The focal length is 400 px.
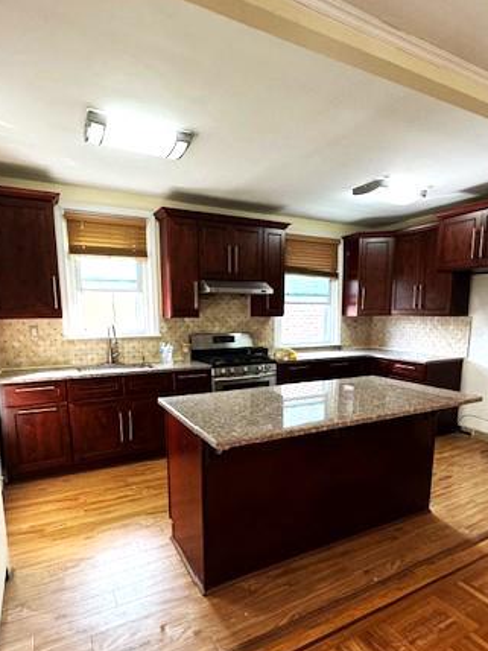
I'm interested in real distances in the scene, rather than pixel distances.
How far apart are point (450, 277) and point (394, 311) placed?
779 mm

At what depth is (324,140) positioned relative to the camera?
297cm

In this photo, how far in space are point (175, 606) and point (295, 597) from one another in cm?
62

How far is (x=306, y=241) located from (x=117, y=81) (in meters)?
3.41

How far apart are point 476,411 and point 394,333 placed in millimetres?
1519

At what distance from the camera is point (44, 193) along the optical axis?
11.9 ft

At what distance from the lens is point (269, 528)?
2095 mm

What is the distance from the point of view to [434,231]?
4601 millimetres

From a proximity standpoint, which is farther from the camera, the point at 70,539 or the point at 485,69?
the point at 70,539

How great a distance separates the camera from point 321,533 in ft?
7.48

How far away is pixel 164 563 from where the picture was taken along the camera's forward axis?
7.19ft

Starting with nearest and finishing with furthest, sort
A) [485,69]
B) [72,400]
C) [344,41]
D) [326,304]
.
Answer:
[344,41] → [485,69] → [72,400] → [326,304]

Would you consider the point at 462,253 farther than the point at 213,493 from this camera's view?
Yes

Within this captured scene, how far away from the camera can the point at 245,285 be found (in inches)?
177

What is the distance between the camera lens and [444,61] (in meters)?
1.96

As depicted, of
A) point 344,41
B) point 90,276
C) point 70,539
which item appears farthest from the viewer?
point 90,276

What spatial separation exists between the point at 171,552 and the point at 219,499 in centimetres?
70

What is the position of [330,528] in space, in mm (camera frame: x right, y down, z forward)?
(546, 1283, 2313)

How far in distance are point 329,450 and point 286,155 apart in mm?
2291

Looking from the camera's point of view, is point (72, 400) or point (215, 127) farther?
point (72, 400)

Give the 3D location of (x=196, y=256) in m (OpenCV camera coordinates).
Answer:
(-0.49, -0.69, 4.31)

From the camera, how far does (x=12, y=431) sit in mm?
3281

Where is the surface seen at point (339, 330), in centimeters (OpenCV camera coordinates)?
(137, 12, 563)
